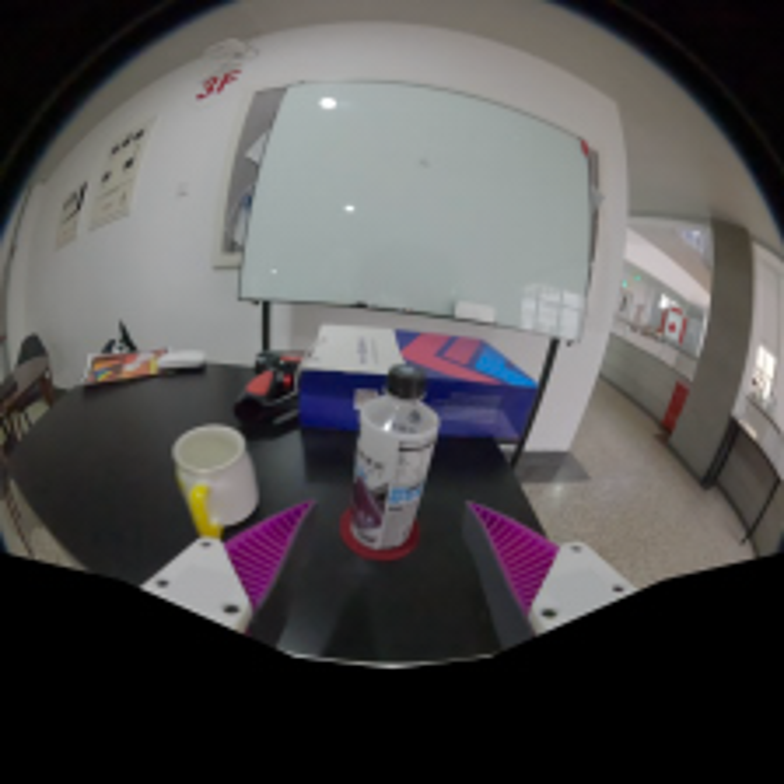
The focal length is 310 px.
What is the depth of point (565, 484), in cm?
164.6
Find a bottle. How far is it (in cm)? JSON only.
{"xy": [397, 435], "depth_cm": 23.1}
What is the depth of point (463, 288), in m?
0.927
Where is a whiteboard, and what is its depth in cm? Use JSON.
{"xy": [397, 197], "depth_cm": 81.8}
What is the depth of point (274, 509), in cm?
32.3
